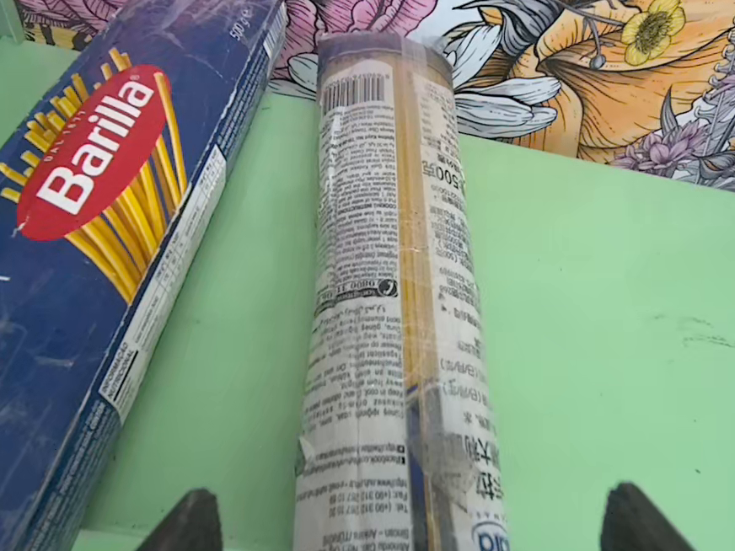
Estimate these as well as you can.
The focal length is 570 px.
Query: checking depth order, the spot at pixel column 596, row 480 or the spot at pixel column 593, row 221 nearer the camera?
Result: the spot at pixel column 596, row 480
Query: Depth of the spot at pixel column 81, row 94 from the viewer?
Result: 21.9 centimetres
Query: Tell me the distance from the viewpoint to the spot at pixel column 307, row 446.
Result: 18.0 centimetres
Query: Okay, the spot at pixel column 380, row 339 versus the spot at pixel column 380, row 86: which one's closer to the camera?
Result: the spot at pixel column 380, row 339
